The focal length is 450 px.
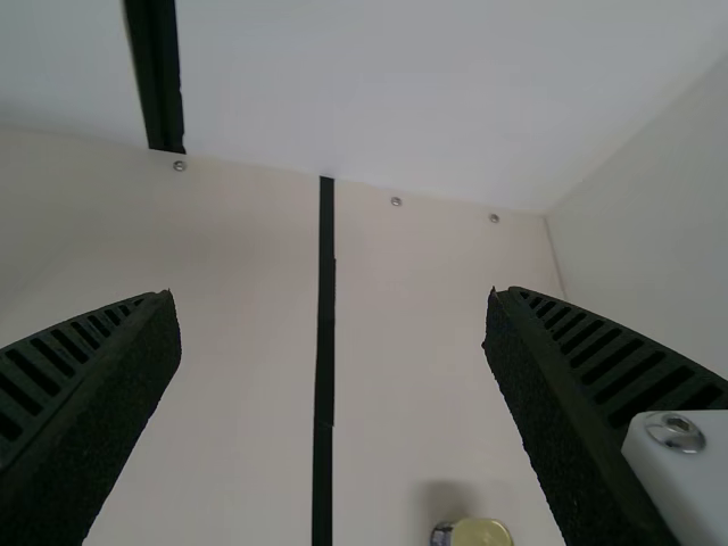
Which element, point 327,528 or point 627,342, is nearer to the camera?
point 627,342

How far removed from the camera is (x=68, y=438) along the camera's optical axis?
0.068m

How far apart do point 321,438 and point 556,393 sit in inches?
14.27

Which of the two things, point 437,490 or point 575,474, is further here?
point 437,490

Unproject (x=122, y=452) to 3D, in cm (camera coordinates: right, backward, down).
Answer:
(-4.7, -8.5, 3.4)

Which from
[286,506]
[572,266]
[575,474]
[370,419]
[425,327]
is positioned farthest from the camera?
[572,266]

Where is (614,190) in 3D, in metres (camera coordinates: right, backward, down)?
(0.293, -0.520, -0.096)

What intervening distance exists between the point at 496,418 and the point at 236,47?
0.440m

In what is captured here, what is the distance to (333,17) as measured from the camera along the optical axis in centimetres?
37.5

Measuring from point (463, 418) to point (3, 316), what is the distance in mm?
431

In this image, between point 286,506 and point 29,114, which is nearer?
point 286,506

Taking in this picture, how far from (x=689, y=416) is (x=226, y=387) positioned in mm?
390

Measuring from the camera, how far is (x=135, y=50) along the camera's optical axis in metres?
0.392

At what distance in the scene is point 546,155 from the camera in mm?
530

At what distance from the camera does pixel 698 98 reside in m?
0.434

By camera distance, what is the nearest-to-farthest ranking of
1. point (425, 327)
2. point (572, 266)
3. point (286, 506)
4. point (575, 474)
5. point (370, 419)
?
point (575, 474) < point (286, 506) < point (370, 419) < point (425, 327) < point (572, 266)

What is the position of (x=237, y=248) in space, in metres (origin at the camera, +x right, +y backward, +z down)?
(-0.135, -0.471, -0.025)

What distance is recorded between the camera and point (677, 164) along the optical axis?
44.9 centimetres

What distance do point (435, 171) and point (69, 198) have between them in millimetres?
399

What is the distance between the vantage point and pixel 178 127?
47.4 centimetres

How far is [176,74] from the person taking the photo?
0.416 meters

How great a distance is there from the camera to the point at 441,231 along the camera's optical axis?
564 millimetres

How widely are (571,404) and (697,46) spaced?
0.488 metres
